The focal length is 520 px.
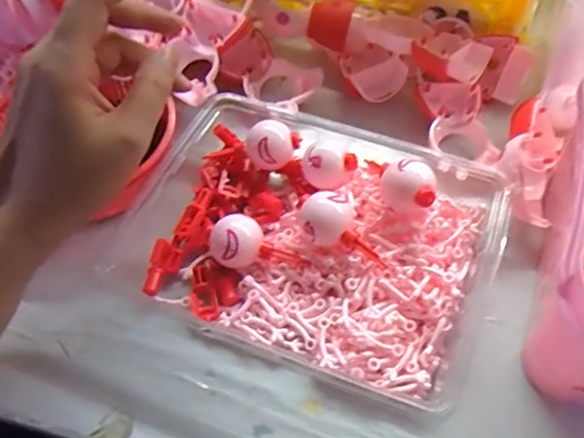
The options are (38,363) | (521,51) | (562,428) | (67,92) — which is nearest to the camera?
(67,92)

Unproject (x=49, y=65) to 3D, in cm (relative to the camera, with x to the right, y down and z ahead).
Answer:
(-11.5, -7.3, 25.5)

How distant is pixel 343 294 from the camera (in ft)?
1.048

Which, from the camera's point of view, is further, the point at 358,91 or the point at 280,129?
the point at 358,91

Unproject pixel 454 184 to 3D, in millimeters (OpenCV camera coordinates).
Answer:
(117, -25, 368)

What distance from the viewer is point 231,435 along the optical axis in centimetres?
29.9

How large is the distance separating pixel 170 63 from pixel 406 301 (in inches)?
7.63

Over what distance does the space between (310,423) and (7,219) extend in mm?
198

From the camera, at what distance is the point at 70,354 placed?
33.5 cm

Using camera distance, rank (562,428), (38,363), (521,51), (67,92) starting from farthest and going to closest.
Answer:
(521,51)
(38,363)
(562,428)
(67,92)

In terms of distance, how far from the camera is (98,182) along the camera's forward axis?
0.270m

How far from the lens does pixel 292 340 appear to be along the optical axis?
12.48 inches

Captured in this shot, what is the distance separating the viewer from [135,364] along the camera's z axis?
325 mm

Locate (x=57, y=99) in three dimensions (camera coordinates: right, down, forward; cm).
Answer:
(-11.2, -5.8, 25.6)

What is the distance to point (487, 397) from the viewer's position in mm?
297

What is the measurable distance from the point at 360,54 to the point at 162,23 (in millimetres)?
188

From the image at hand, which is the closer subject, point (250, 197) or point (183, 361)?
point (183, 361)

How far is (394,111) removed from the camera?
0.436 meters

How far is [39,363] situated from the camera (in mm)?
333

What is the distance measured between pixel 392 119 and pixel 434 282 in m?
0.176

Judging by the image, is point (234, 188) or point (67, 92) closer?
point (67, 92)

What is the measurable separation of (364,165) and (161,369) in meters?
0.189

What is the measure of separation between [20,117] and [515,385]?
307mm
